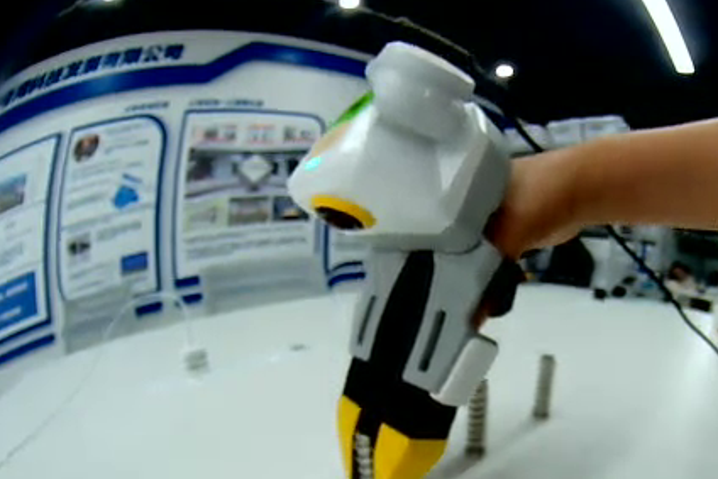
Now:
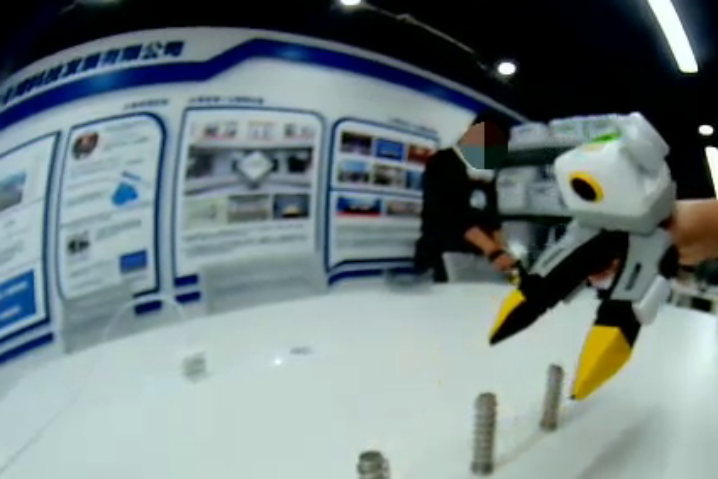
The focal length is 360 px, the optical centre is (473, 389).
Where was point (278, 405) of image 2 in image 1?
[278, 397]
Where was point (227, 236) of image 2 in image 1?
[228, 238]
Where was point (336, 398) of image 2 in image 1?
[334, 390]
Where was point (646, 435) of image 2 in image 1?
[637, 423]
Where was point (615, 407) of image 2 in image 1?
[607, 397]
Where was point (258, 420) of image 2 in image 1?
[258, 410]
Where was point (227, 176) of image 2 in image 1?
[227, 179]
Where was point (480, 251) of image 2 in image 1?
hidden
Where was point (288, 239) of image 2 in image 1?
[288, 241]
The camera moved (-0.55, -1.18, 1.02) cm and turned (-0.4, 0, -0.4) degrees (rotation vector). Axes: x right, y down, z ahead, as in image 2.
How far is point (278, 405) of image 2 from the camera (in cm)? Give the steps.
In image 1: (278, 397)
Lens distortion: too large to triangulate
Estimated depth ≈ 32.5 cm
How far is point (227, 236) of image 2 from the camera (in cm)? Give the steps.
In image 1: (228, 238)
Lens distortion: too large to triangulate
Estimated depth ≈ 152.4 cm
